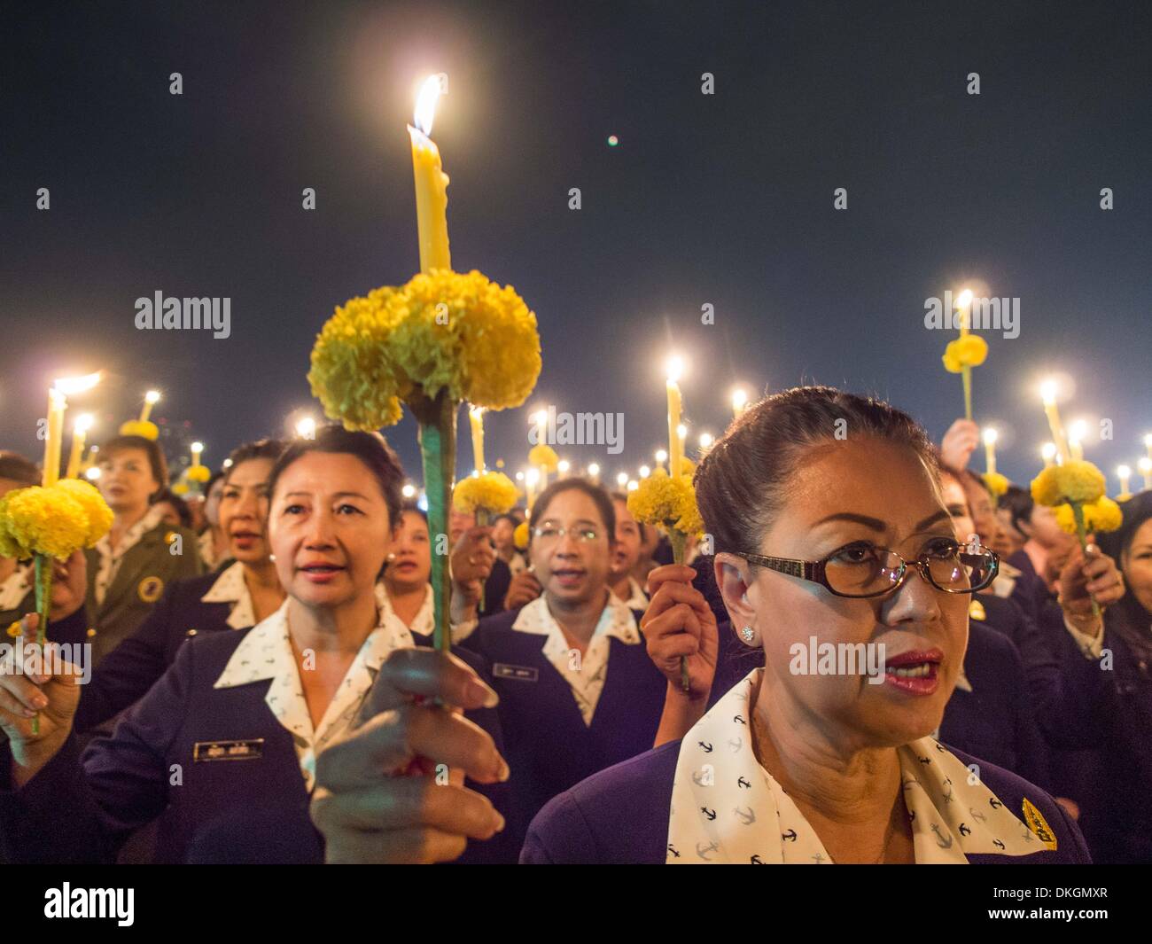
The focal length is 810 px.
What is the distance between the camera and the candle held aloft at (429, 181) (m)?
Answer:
0.433
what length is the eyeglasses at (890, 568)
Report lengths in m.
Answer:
0.172
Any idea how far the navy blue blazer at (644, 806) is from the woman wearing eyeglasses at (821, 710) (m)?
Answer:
0.133
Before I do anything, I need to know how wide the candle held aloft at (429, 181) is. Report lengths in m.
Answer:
0.016
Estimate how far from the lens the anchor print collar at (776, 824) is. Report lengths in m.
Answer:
0.527
